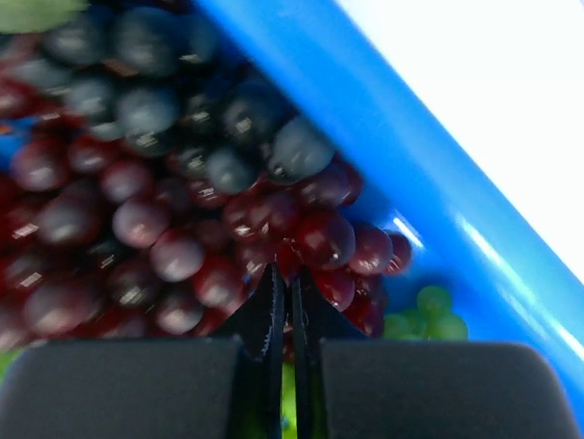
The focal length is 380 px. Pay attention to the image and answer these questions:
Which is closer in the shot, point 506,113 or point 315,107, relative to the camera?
point 315,107

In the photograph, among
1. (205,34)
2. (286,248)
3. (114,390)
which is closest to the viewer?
(114,390)

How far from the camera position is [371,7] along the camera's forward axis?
0.17m

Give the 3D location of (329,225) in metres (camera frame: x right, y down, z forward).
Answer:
(0.013, 0.002, 0.134)

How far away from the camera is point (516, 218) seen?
7.3cm

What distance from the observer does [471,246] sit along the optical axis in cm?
7.5

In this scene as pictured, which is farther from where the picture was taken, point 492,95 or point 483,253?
point 492,95

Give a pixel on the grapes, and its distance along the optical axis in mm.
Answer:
(155, 230), 149 mm

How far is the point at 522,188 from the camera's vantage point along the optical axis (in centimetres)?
18.9

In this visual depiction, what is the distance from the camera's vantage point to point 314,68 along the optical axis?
0.07 m

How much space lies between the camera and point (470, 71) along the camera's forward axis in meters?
0.17

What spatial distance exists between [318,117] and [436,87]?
13.1 centimetres

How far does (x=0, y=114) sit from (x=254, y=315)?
0.14 meters

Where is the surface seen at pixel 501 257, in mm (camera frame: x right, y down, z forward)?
(42, 8, 75)

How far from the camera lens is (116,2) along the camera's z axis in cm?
10.6

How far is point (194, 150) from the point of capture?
0.14 metres

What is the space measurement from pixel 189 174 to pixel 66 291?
60 millimetres
